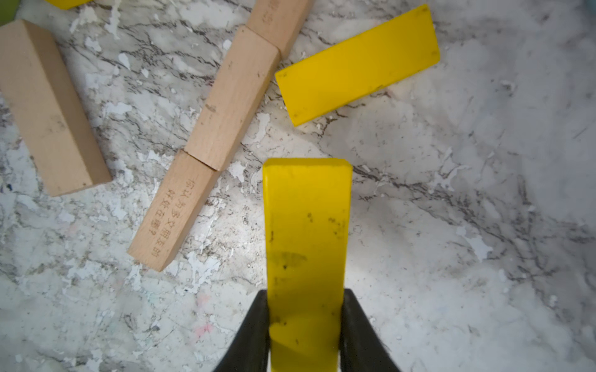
Length of the yellow block at <394, 50> (longest side)? Tell me briefly.
Answer: It's about 9.0 centimetres long.
